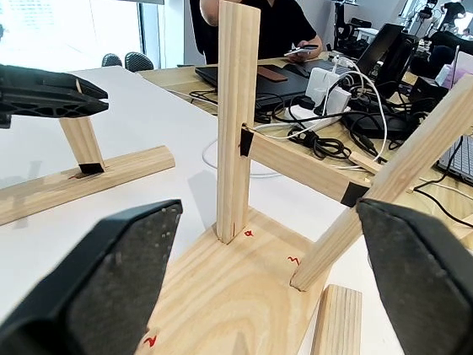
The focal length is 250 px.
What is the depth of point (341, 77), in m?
0.630
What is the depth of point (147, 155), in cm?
37.3
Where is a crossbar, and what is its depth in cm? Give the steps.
Location: (84, 145)
Opposite edges: (71, 148), (96, 140)
Apparent size = sqrt((96 - 71)^2 + (148 - 140)^2) = 26 px
True size: about 2.8 cm
Distance from the camera = focal length * true size / apparent size = 250 * 2.8 / 26 = 26.9 cm
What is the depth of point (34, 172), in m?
0.325
